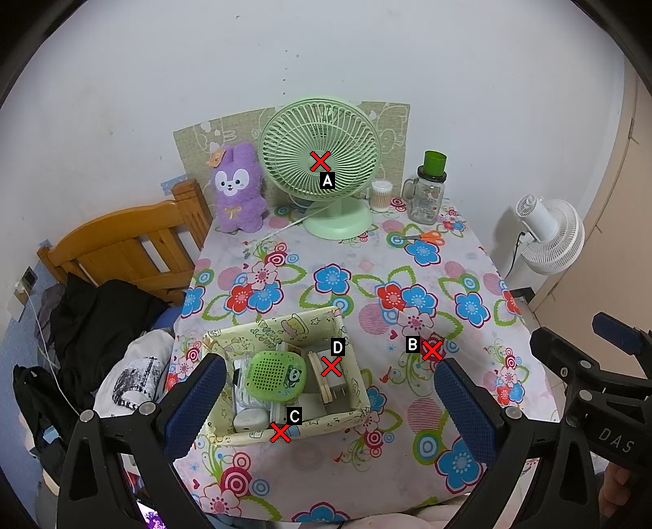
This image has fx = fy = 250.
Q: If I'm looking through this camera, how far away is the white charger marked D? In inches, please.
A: About 13.0 inches.
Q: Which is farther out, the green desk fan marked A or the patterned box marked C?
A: That's the green desk fan.
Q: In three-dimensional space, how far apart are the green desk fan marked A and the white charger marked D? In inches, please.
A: Somewhere around 12.7 inches.
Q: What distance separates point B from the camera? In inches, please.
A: It's about 15.3 inches away.
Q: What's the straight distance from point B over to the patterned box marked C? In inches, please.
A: It's about 11.1 inches.
